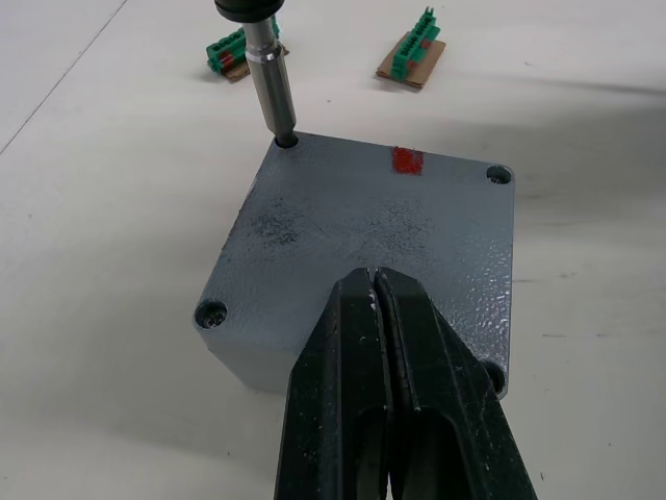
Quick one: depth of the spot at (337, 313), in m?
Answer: about 0.079 meters
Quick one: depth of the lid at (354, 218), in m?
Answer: about 0.109 meters
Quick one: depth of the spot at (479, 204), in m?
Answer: about 0.112 meters
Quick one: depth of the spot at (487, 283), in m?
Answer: about 0.100 meters
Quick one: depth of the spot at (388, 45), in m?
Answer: about 0.236 meters
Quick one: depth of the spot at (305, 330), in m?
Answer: about 0.092 meters
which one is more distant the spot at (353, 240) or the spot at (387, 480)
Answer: the spot at (353, 240)
